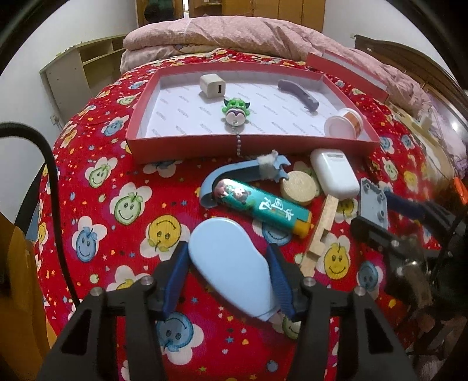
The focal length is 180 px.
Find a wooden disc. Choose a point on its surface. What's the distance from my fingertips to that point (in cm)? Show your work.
Where the fingertips would meet: at (226, 247), depth ≈ 13.1 cm
Wooden disc: at (299, 187), depth ≈ 13.7 cm
Forward = object depth - fingertip depth = 13.7 - 13.1 = 0.6 cm
Right of the fingertips ≈ 6.0 cm
Down from the fingertips ≈ -4.5 cm
Distance = √(forward² + right² + down²) = √(0.6² + 6.0² + (-4.5)²) = 7.5 cm
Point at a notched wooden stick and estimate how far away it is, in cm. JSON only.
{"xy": [318, 237], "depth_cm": 11.8}
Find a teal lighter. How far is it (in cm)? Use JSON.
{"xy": [263, 208], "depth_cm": 12.9}
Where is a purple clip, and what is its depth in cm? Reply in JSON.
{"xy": [298, 93], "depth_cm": 22.0}
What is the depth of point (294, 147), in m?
0.150
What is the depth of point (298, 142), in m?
0.144
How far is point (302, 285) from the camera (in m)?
0.073
